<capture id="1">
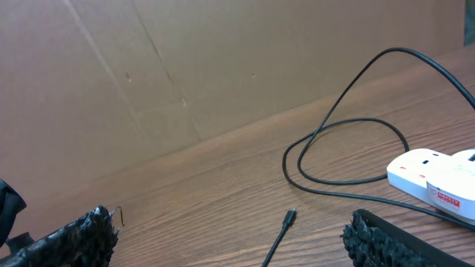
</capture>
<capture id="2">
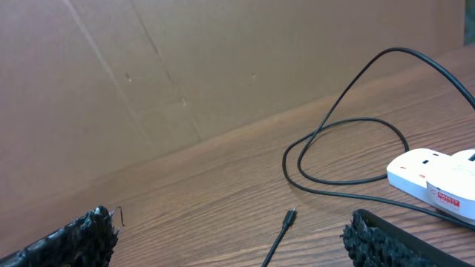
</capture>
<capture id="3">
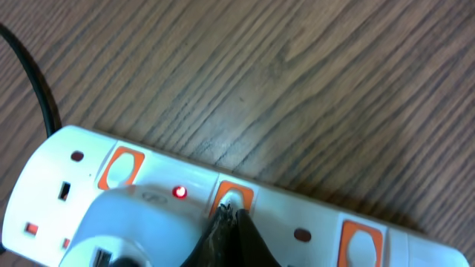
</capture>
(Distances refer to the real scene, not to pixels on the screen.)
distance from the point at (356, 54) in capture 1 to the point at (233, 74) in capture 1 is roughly 0.296 meters
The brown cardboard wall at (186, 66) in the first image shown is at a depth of 0.588 meters.
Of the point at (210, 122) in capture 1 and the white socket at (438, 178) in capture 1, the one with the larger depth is the point at (210, 122) in capture 1.
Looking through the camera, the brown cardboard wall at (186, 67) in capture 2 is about 0.589 meters away.
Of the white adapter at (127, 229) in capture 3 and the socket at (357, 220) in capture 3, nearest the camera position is the white adapter.
